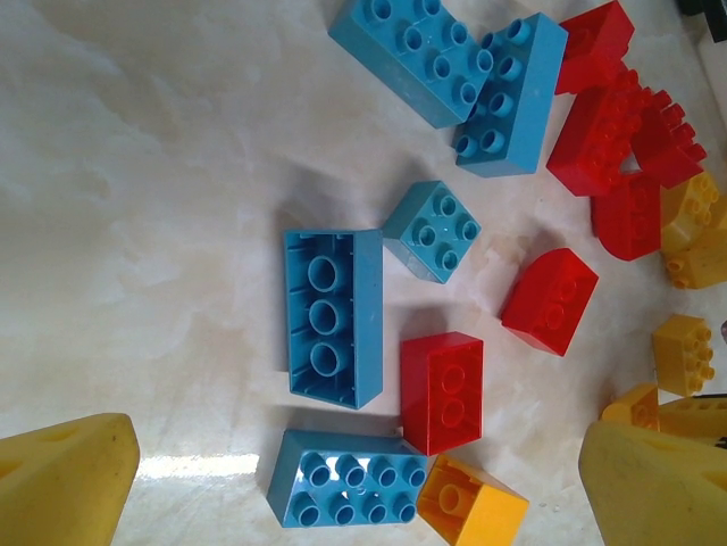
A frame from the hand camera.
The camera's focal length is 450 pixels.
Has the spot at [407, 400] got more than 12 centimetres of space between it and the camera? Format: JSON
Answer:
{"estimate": true}
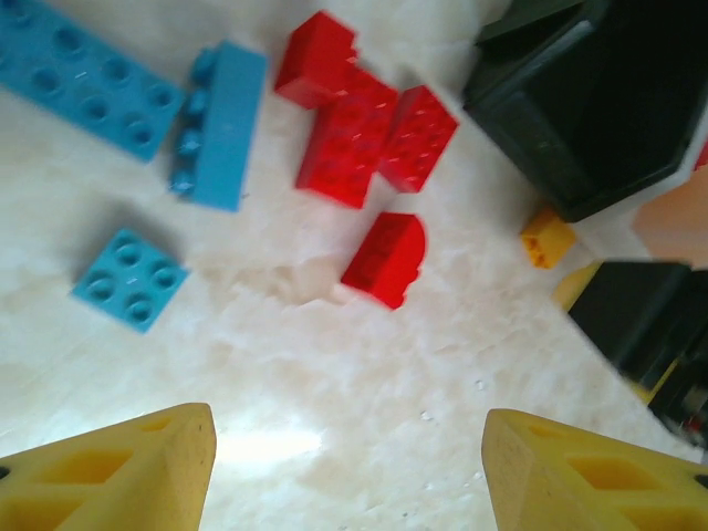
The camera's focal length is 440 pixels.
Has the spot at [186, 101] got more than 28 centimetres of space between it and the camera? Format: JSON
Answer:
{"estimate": false}
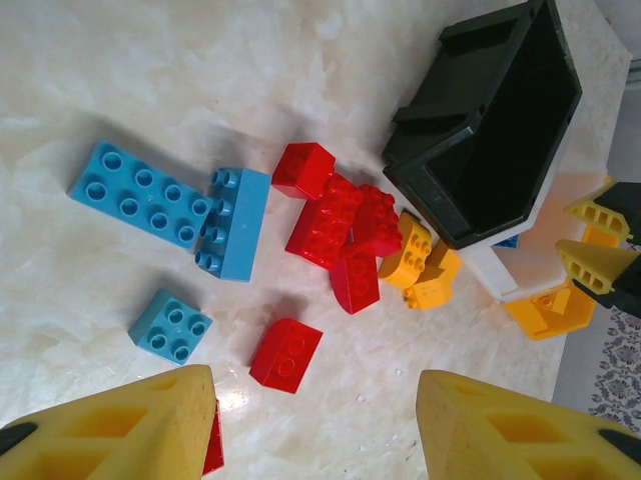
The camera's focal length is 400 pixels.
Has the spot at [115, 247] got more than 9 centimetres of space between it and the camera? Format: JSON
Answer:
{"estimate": true}
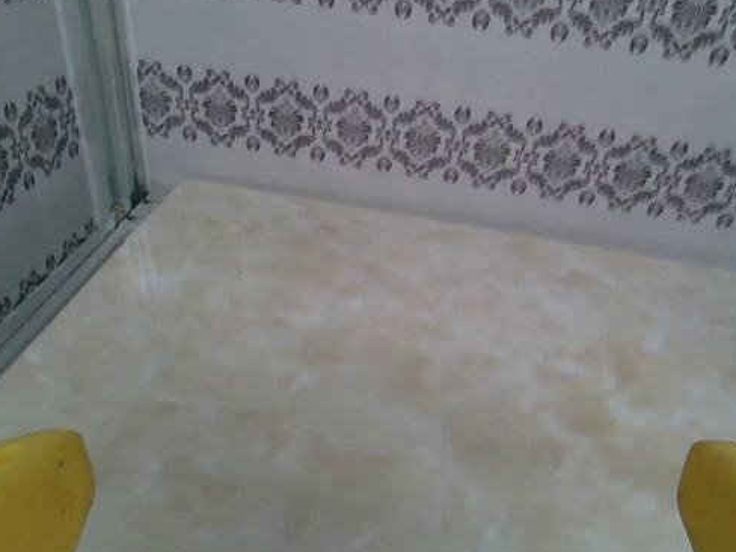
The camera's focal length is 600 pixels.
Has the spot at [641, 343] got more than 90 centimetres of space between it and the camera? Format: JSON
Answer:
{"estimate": false}
